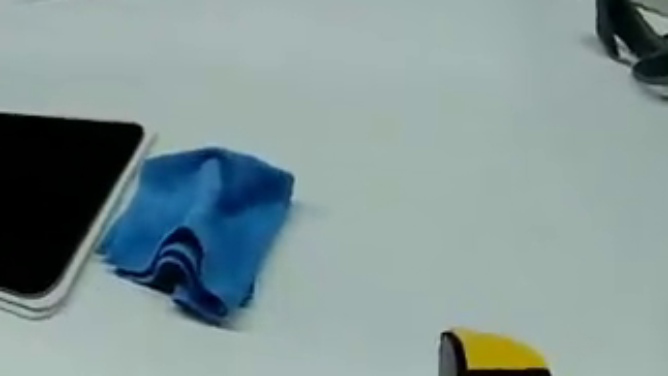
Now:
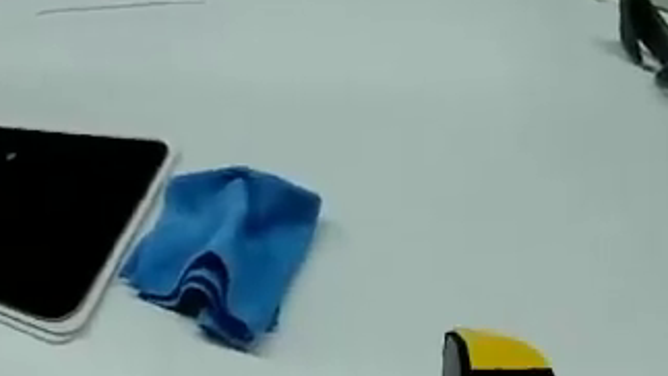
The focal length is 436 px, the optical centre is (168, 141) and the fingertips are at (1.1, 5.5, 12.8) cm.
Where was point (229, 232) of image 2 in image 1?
[203, 208]
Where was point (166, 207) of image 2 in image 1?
[142, 186]
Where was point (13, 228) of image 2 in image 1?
out of view
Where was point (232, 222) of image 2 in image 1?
[206, 198]
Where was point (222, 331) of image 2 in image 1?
[197, 306]
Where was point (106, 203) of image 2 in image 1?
[83, 184]
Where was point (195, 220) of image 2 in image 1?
[170, 198]
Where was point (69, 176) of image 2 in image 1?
[46, 158]
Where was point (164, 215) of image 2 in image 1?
[139, 194]
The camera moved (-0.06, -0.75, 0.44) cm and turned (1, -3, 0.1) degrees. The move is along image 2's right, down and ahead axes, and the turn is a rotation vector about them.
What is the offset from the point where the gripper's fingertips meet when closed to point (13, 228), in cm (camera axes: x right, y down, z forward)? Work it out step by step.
In image 1: out of view, so can't triangulate
Depth ≈ 26.8 cm
Right of the camera ≈ -10.1 cm
Down from the camera ≈ 5.7 cm
From the fingertips = (right, down, depth) - fingertips = (-10.1, 5.7, 26.8) - (1.1, 5.5, 12.8) = (-11.2, 0.2, 14.0) cm
Between the fingers? no
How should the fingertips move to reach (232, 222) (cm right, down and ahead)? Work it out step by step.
In image 1: (206, 198)
Lens distortion: small
Corrected for the turn = (206, 198) rotated by (-1, 3, -0.1) degrees = (229, 206)
Disparity in y = 206 - 222 = -16 px
Pixels from centre = 206 - 141 = 65 px
Depth = (focal length · move down - pixels from centre · move ahead) / disparity = (436 · (-0.75) - 65 · 0.44) / (-16) = (-327 - 28.6) / (-16) = -355.6 / (-16) = 22.2 cm
Right of the camera = (x - centre x) · depth / focal length = (232 - 168) · 22.2 / 436 = 3.3 cm
Down from the camera = (y - centre y) · depth / focal length = (222 - 141) · 22.2 / 436 = 4.1 cm
From the fingertips = (right, down, depth) - fingertips = (3.3, 4.1, 22.2) - (1.1, 5.5, 12.8) = (2.2, -1.4, 9.4) cm
Between the fingers? no
